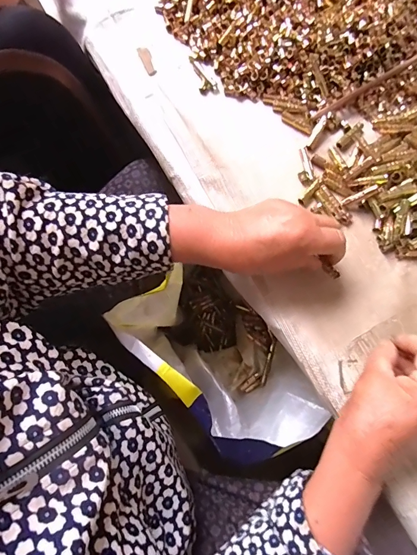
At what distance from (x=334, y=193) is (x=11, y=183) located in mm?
315

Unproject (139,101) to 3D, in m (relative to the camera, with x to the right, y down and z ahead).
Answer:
(-0.079, -0.205, 0.433)

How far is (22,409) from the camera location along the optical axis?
0.790 ft

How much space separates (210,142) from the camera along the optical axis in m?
0.419

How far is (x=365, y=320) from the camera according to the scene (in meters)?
0.363

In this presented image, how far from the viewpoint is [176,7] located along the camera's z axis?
46.3cm

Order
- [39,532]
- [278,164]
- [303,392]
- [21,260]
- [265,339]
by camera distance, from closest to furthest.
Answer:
[39,532] < [21,260] < [278,164] < [303,392] < [265,339]

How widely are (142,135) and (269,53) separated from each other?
0.177m

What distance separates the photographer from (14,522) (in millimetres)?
211

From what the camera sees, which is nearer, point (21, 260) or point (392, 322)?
point (21, 260)

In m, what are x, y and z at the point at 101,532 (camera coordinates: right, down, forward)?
(-0.071, 0.169, 0.240)

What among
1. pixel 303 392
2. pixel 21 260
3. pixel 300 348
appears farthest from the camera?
pixel 303 392

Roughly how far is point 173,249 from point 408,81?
372 millimetres

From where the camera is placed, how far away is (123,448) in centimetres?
30.5

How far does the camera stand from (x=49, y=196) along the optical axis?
324 mm

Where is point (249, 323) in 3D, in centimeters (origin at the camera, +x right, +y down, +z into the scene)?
(7.1, 8.0, 63.0)

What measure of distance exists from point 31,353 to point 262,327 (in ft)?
1.310

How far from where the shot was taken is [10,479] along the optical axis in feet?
0.723

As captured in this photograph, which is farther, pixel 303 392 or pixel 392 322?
pixel 303 392

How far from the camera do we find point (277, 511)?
0.284 meters

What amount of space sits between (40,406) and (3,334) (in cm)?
8.0

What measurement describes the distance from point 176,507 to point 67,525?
14.4cm

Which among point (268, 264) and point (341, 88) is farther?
point (341, 88)
